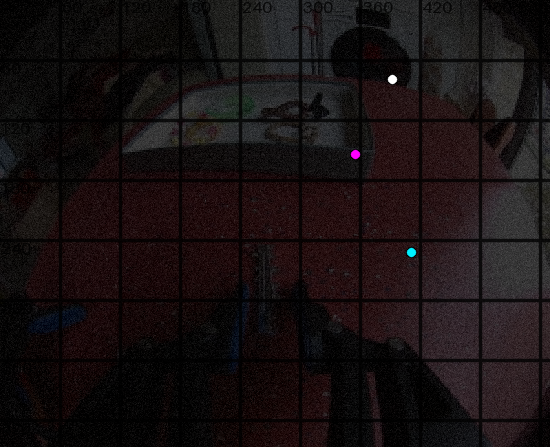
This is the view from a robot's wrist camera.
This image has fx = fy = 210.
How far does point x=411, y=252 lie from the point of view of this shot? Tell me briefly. The distance between the lens and point x=411, y=252 is 13.2 centimeters.
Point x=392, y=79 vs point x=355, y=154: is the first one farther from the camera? yes
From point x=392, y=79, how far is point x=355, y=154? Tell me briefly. From point x=392, y=79 to point x=355, y=154 it is 259.9 centimeters.
